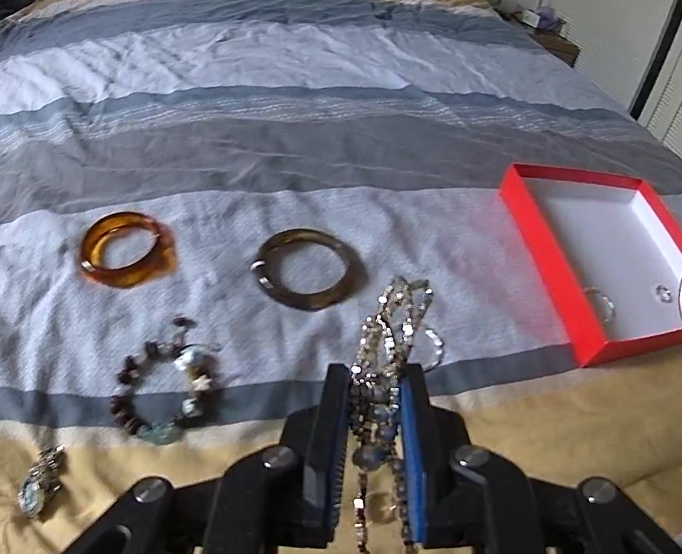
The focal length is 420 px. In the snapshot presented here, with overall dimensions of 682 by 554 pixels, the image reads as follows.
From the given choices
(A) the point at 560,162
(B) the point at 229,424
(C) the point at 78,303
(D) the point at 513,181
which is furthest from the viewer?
(A) the point at 560,162

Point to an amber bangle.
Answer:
(126, 251)

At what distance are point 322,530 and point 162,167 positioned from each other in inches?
15.49

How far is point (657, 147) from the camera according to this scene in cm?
58.7

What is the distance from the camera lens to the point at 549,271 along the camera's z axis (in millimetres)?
323

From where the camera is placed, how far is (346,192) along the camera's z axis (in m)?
0.378

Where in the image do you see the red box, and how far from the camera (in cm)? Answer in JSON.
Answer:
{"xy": [545, 256], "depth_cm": 32.5}

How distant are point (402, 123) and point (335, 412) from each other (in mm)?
461

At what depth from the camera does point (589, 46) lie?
139.2cm

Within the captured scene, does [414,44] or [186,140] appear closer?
[186,140]

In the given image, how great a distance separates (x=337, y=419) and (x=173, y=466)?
0.567 feet

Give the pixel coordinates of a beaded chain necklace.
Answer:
[392, 324]

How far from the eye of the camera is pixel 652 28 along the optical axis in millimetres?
1035

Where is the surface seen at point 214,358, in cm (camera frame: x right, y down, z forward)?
(-8.1, 5.2, 25.7)

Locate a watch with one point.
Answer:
(39,481)

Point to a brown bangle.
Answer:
[307, 267]

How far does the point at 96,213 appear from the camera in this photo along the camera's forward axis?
0.331m

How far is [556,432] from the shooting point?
24.4 cm

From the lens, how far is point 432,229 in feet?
1.181

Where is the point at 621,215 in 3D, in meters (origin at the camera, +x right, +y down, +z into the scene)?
(0.328, -0.071, 0.410)

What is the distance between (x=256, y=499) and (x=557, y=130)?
0.652m

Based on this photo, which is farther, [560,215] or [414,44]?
[414,44]

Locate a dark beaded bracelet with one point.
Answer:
(162, 393)
